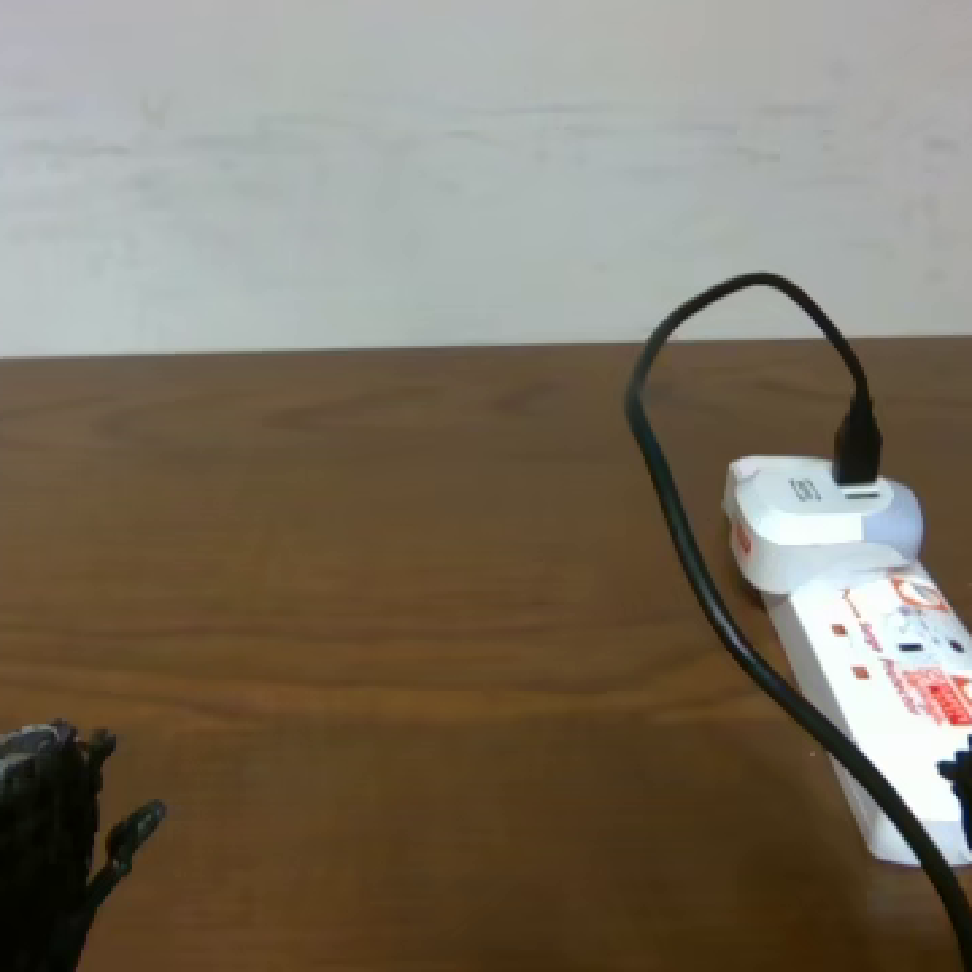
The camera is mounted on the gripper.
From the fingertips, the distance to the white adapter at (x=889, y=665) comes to 10 inches.
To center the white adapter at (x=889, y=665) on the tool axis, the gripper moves 5 inches to the right and 4 inches down.
